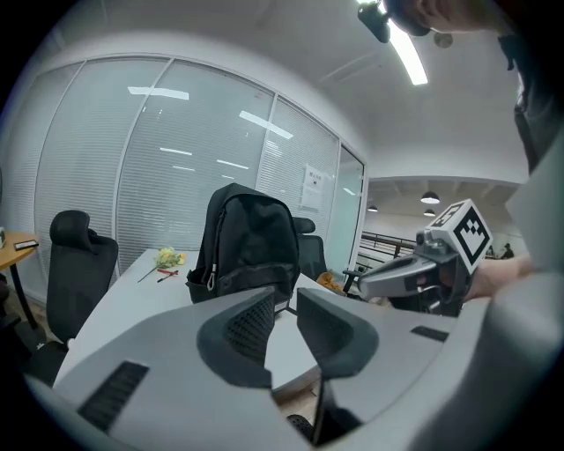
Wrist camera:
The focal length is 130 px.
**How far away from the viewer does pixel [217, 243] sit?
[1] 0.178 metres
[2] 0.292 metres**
[2] 0.292 metres

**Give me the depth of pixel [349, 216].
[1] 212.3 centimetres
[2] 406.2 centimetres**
[1] 212.3 centimetres

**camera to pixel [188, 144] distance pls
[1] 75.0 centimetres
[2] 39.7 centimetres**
[1] 75.0 centimetres

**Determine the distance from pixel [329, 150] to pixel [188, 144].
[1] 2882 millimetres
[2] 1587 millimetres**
[2] 1587 millimetres

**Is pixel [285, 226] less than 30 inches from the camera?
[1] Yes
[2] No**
[1] Yes

